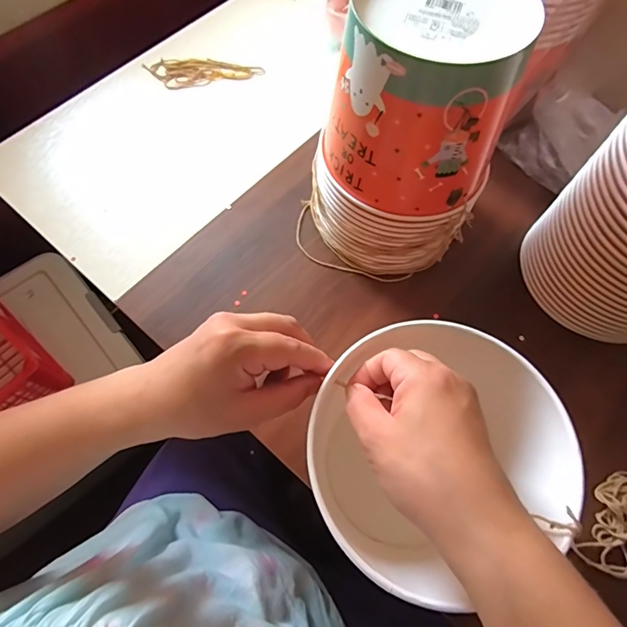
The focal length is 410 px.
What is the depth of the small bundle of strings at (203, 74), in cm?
57.0
